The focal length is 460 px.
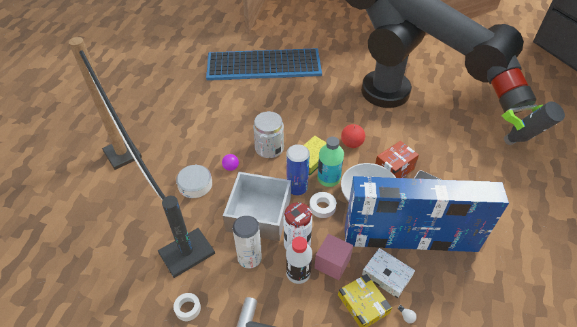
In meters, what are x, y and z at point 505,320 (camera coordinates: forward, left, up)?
(0.925, -0.438, -0.317)

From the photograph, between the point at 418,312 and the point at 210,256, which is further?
the point at 210,256

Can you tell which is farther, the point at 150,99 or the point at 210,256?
the point at 150,99

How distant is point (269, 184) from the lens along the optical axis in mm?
1098

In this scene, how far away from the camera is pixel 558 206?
3.636 ft

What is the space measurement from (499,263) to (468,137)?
38.3 centimetres

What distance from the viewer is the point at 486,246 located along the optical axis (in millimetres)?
1036

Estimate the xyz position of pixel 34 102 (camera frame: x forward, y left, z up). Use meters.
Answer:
(1.349, 0.750, 0.180)

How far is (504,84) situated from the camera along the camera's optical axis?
3.803ft

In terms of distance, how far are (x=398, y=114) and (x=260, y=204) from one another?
1.645ft

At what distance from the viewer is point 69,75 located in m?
1.430

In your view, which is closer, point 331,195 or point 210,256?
point 210,256

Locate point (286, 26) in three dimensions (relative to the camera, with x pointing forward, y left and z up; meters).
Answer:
(1.609, 0.008, 0.482)

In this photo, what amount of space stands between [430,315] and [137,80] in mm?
1064

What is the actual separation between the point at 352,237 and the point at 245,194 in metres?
0.289

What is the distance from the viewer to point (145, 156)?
1.212m

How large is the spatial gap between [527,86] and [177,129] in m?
0.923

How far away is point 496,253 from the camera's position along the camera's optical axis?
3.362 feet

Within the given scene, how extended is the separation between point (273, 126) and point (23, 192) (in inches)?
25.21

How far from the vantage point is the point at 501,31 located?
3.895ft

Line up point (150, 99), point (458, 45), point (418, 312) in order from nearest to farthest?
point (418, 312) → point (458, 45) → point (150, 99)

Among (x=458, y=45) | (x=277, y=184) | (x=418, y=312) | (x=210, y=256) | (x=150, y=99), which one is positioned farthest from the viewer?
(x=150, y=99)

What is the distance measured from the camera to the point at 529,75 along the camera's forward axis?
1431 millimetres
